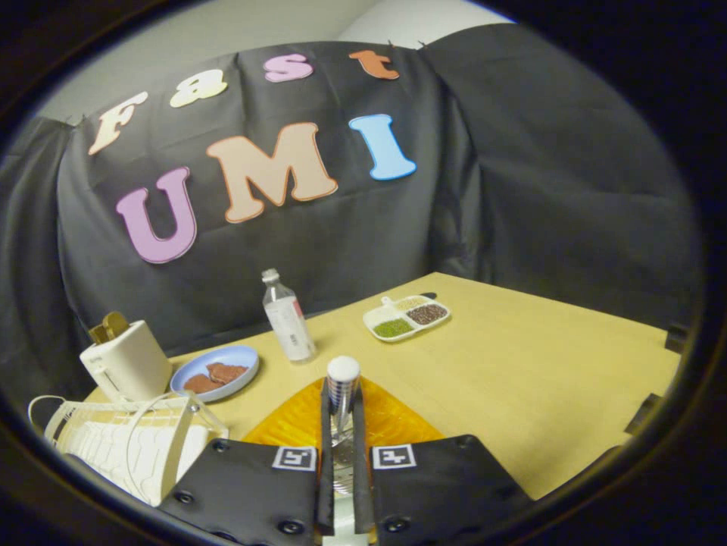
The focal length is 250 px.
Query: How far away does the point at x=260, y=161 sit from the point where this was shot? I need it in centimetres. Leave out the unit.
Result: 64.7
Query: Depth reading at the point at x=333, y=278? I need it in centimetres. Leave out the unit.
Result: 79.2
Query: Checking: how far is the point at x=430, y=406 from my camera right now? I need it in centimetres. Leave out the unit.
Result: 25.6
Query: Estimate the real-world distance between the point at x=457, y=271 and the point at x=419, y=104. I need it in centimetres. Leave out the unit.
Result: 78.7
